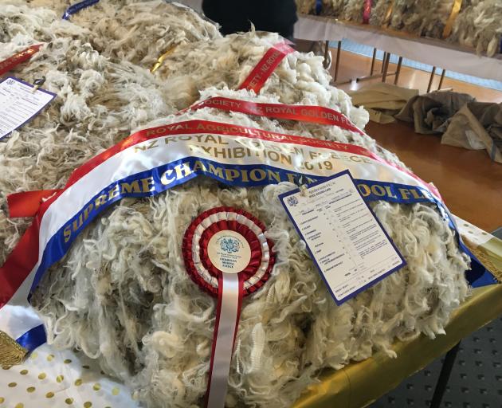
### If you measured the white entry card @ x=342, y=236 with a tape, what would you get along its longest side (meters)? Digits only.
0.21

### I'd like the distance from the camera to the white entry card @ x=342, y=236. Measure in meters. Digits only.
1.28

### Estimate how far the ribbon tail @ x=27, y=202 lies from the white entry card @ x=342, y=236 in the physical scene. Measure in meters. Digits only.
0.62

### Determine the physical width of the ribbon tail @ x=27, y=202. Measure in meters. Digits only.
0.05

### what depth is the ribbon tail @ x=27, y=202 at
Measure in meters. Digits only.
1.40

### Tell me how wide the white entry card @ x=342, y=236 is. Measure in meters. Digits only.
0.13

